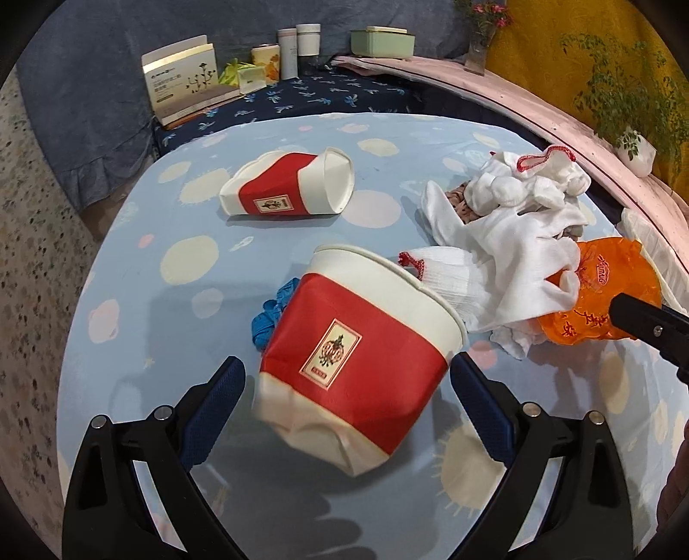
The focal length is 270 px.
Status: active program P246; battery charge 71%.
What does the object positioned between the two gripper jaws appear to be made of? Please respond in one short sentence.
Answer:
It appears to be made of paper.
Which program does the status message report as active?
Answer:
Program P246
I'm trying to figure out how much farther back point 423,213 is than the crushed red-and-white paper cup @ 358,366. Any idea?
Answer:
103 mm.
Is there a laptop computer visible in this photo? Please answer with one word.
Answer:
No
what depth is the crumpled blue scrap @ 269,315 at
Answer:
132 mm.
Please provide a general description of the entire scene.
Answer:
A black gripper is positioned around a crumpled red-and-white cup above a table covered with a light blue, spotted cloth. Another similar cup, a crumpled blue item, white fabric gloves and an orange wrapper also lie on the table. In the background are several containers on a dark patterned cloth, along with plants and hanging fabric.
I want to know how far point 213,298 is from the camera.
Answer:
161 mm.
